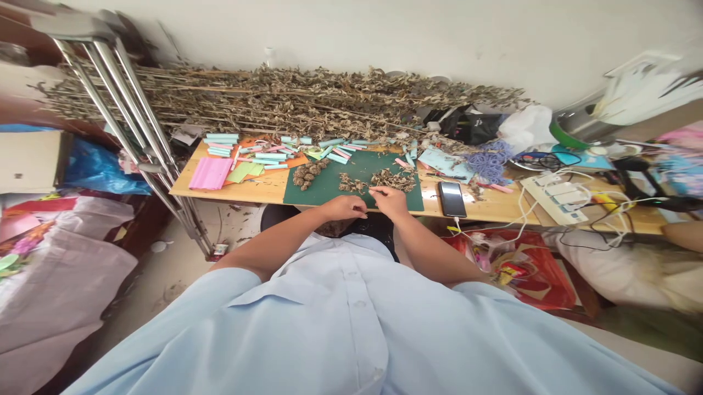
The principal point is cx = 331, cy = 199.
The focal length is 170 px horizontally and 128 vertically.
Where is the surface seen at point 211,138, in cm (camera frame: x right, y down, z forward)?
(-40.3, -27.2, 58.5)

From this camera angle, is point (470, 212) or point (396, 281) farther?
point (470, 212)

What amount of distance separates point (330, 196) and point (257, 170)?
0.868 ft

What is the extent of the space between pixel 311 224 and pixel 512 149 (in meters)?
0.74

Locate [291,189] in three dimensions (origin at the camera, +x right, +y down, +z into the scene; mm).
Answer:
(-126, -40, 547)

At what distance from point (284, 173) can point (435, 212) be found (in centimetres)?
52.1

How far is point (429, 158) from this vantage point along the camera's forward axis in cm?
63.6

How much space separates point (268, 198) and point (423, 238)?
0.45m

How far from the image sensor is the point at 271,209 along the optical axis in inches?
25.69

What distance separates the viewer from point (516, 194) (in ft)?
2.10

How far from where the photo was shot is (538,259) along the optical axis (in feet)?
2.88

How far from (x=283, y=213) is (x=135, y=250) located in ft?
3.36

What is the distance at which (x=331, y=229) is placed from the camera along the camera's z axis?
1.21 m

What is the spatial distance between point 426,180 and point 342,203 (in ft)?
1.19

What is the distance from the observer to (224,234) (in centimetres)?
116.4

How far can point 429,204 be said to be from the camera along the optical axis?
22.69 inches

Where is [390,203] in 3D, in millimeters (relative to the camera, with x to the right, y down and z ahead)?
(157, 16, 461)

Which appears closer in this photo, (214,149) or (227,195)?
(227,195)

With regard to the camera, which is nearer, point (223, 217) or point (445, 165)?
point (445, 165)

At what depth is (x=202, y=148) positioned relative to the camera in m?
0.59

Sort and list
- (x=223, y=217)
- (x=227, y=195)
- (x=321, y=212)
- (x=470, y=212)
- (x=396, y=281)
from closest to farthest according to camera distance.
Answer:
1. (x=396, y=281)
2. (x=321, y=212)
3. (x=227, y=195)
4. (x=470, y=212)
5. (x=223, y=217)

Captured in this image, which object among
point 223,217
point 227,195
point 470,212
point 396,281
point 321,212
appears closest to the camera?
point 396,281

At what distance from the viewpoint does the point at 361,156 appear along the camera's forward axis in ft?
2.06
